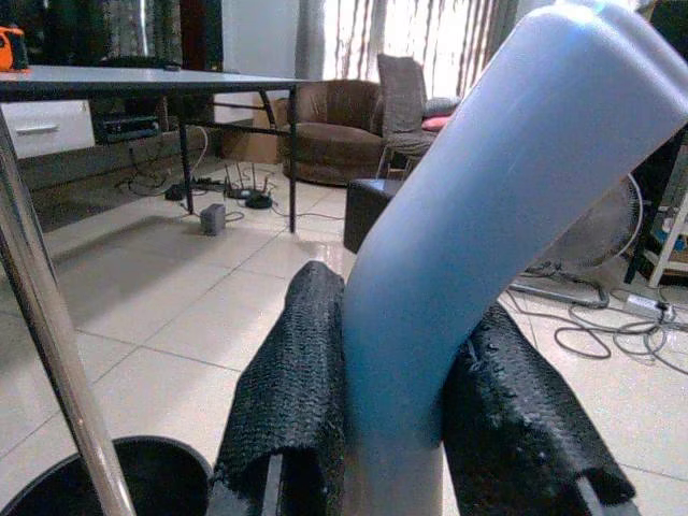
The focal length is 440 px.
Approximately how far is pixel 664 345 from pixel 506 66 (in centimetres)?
149.2

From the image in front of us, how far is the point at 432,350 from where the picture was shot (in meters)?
0.067

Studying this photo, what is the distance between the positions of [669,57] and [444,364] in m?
0.055

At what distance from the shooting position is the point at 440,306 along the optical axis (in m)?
0.066

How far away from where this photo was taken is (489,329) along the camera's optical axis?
0.070 metres

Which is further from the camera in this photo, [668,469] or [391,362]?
[668,469]

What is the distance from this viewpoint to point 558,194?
0.061 m

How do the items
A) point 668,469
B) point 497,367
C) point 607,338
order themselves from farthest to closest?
point 607,338, point 668,469, point 497,367

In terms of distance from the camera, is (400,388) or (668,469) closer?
(400,388)

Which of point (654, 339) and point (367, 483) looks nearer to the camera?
point (367, 483)

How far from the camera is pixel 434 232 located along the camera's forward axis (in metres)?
0.066

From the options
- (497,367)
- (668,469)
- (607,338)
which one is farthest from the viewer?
(607,338)

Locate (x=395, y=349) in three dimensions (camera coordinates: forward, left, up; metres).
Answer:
(0.068, -0.008, -0.015)

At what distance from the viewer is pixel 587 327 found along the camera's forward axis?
1.296 m

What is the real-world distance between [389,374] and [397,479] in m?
0.023

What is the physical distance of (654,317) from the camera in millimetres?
1361

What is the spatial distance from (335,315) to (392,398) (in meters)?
0.019

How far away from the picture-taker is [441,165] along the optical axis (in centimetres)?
6.9

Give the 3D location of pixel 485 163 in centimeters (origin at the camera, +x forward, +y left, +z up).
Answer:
(6.2, -2.0, 1.3)

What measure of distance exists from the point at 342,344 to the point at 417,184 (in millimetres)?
30

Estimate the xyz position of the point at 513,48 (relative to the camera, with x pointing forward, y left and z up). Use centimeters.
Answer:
(6.5, -2.5, 3.1)

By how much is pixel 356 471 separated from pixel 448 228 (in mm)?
48

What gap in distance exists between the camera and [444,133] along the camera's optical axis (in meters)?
0.073
